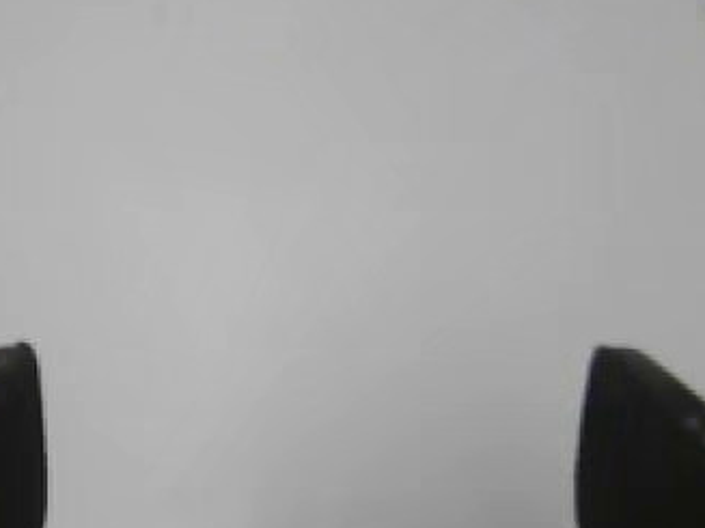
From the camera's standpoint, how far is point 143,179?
409 millimetres

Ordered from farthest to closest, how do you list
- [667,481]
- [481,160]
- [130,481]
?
[481,160], [130,481], [667,481]

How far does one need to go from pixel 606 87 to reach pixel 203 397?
20.0cm

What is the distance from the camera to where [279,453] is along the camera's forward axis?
0.38m

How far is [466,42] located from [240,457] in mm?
190

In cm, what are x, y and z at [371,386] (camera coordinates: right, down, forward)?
(0.7, 4.3, 38.4)

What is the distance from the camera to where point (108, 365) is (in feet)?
1.26

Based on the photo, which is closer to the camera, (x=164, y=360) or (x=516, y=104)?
(x=164, y=360)

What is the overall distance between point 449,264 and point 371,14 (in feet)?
0.38

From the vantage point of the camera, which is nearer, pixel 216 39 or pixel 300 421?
pixel 300 421

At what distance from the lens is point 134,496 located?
0.37 metres

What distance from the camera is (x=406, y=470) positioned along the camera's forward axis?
374 millimetres

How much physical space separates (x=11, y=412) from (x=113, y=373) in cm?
28.1

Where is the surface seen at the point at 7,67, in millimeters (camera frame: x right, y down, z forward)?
(-143, -81, 426)

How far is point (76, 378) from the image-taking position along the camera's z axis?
1.253 ft

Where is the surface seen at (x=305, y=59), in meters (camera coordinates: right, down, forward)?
(-0.019, -0.084, 0.431)

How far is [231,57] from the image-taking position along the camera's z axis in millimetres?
431

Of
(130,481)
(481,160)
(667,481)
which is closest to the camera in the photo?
(667,481)

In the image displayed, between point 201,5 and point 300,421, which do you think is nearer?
point 300,421

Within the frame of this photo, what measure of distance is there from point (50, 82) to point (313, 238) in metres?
0.13

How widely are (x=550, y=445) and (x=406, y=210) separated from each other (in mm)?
98

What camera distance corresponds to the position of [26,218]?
40.2cm

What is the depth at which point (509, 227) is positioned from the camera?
15.99 inches
